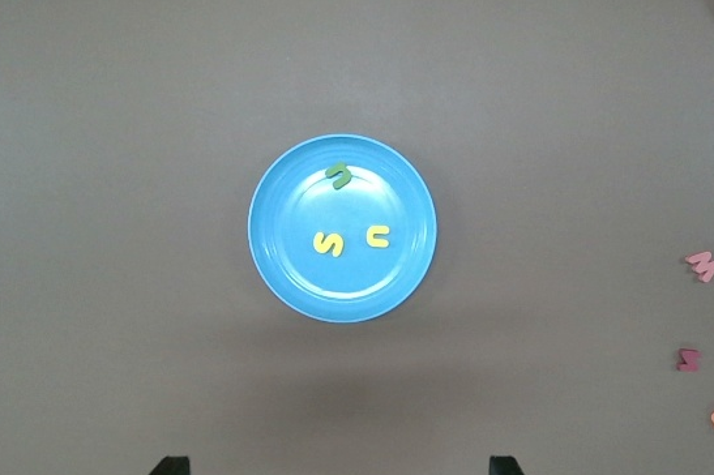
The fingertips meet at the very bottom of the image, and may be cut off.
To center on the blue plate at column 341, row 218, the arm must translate left.
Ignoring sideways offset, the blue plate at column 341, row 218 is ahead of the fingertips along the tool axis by 39.2 centimetres.
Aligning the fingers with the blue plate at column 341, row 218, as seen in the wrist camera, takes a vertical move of 9.0 centimetres up.
